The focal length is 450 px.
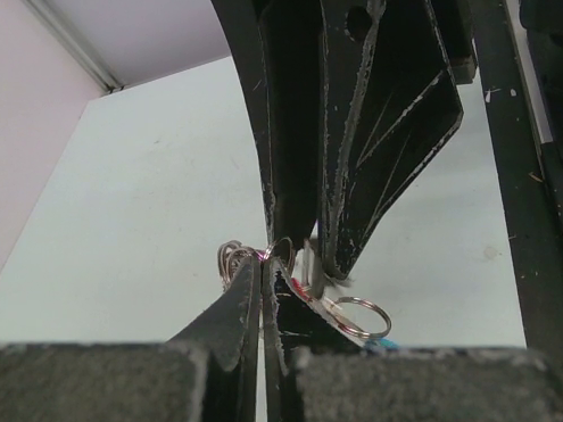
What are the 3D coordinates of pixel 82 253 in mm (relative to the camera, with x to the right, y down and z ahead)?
(-282, 59, 617)

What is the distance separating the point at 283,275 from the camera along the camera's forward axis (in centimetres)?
12.4

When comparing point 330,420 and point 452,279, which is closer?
point 330,420

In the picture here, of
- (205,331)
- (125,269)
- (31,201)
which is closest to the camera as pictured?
(205,331)

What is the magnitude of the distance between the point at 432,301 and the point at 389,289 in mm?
39

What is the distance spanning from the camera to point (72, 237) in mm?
647

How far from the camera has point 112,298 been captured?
0.542 m

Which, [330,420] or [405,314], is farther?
[405,314]

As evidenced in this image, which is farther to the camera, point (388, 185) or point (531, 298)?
point (531, 298)

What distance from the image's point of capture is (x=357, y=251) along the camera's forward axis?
157 mm

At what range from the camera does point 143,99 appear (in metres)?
0.791

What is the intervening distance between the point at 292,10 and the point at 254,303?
10.6cm

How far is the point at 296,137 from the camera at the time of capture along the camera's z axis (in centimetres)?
16.3

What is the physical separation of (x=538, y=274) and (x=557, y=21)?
0.668 feet

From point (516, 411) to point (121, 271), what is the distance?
0.579 m

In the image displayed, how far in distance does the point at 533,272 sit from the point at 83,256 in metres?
0.541

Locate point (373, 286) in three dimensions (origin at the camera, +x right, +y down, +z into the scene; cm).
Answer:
(8.5, 7.0, 41.5)

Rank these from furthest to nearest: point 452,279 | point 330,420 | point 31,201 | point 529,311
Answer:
point 31,201
point 452,279
point 529,311
point 330,420

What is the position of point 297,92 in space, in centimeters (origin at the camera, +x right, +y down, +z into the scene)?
(0.6, -4.3, 16.1)

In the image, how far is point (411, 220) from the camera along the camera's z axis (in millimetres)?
438

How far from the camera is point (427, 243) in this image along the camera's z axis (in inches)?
16.43

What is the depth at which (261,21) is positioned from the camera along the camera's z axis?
0.496 feet

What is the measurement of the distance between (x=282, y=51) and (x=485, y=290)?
30.1cm
